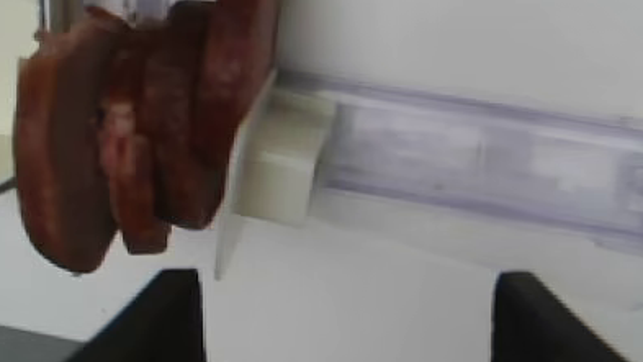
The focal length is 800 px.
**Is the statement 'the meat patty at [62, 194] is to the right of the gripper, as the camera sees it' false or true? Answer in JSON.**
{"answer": "false"}

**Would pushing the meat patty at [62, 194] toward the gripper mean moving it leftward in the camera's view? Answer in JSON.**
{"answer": "no"}

